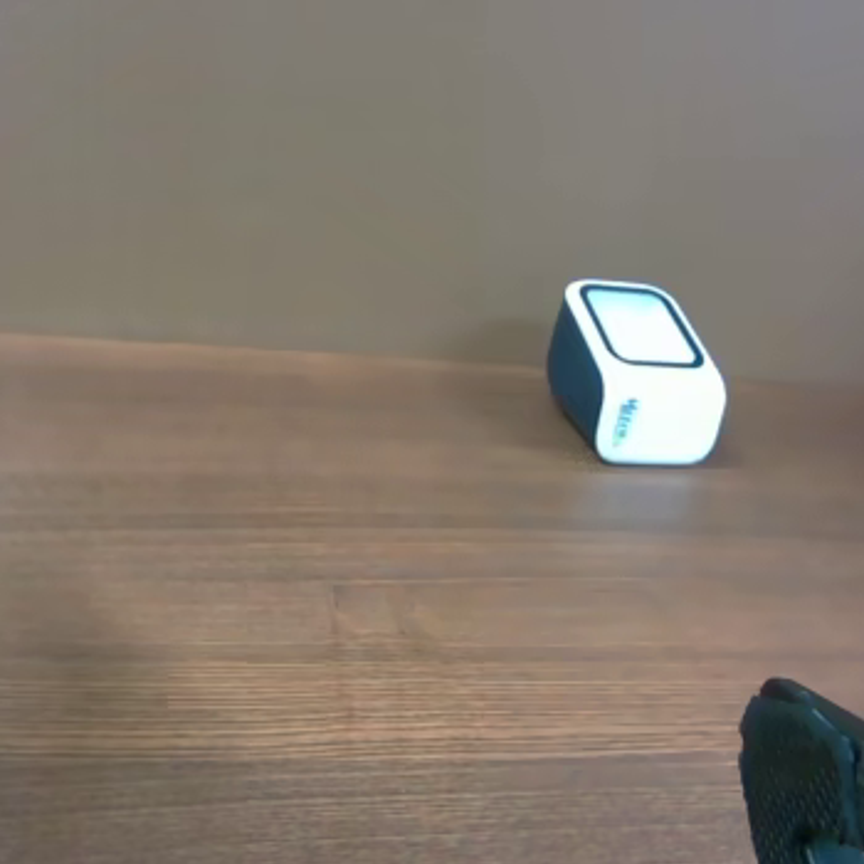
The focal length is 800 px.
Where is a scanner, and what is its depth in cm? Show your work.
Location: (638, 373)
Opposite edges: (549, 368), (723, 380)
Size in the image = √((723 - 549)² + (380 - 368)²) = 174 px
Actual size ≈ 11.6 cm
Distance from the camera = focal length × actual size / size in the image = 800 × 11.6 / 174 = 53.3 cm
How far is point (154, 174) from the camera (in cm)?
55.4
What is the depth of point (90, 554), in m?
0.389
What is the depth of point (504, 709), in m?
0.333
